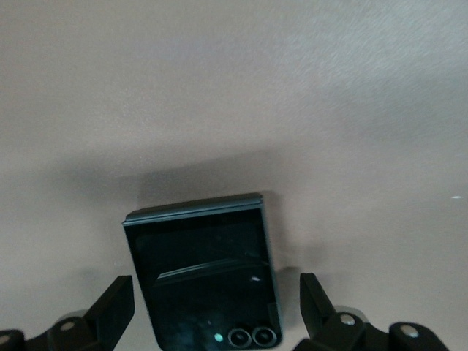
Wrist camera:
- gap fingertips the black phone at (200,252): 37 millimetres
